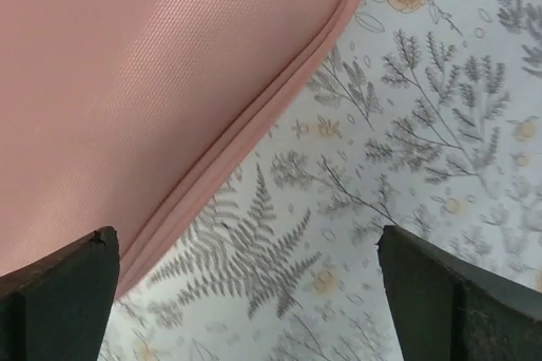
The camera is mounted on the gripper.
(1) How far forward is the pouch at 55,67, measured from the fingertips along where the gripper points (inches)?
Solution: 2.6in in the pointing direction.
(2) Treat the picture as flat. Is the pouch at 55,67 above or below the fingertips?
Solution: In the picture, the pouch at 55,67 is above the fingertips.
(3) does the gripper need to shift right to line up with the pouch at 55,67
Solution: No.
